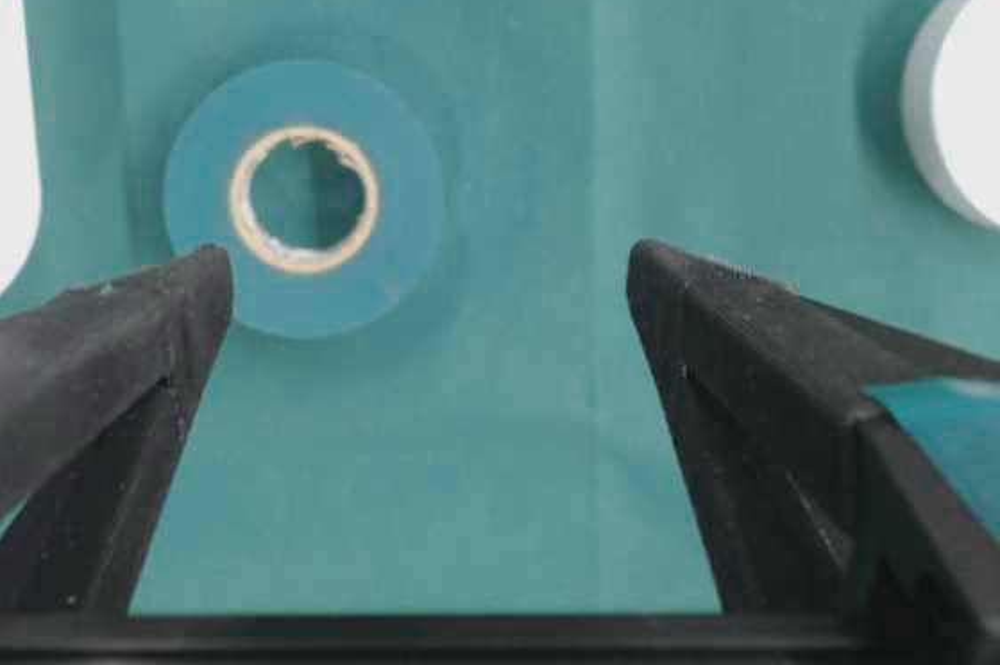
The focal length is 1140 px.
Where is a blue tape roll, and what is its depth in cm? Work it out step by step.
Position in the image: (267, 101)
Endpoints: (213, 92), (399, 299)
Size in pixels = sqrt((399 - 213)**2 + (299 - 92)**2) = 278 px
Real size ~ 7.1 cm
Depth = focal length * real size / size in pixels = 1140 * 7.1 / 278 = 29.1 cm
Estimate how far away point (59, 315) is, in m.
0.129
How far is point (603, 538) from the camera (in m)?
0.320
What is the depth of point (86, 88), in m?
0.303
